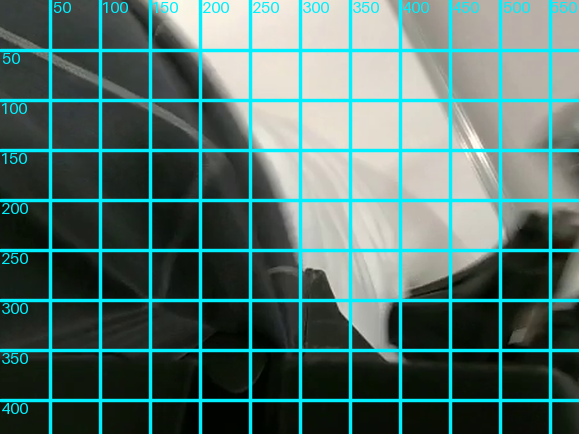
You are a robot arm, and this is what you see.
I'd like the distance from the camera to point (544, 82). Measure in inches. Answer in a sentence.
The depth is 24.9 in.
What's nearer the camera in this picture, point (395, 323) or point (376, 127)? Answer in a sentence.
Point (395, 323) is the nearer one.
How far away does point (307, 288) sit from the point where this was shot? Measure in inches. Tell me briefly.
Roughly 4.9 in from the viewpoint.
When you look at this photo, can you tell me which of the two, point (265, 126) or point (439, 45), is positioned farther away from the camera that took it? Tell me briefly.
point (439, 45)
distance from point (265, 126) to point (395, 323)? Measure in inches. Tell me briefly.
Just about 11.3 in.
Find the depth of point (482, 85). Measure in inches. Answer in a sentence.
Point (482, 85) sits about 27.6 in away.
